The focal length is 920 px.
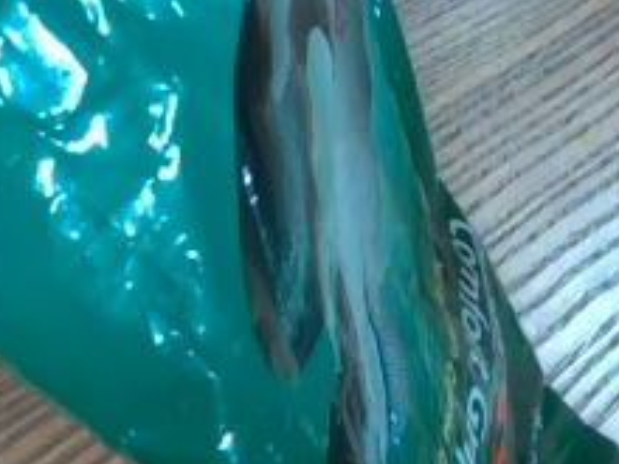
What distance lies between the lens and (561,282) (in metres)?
0.249

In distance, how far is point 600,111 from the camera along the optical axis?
0.252 meters

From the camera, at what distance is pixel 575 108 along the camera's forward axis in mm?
249

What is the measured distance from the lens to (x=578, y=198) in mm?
250

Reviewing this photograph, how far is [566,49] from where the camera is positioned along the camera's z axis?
0.247 m

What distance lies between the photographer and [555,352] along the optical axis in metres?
0.250

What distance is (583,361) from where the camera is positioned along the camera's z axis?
253 mm

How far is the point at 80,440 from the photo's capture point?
0.205 m

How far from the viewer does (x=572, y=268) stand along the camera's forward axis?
0.822 feet
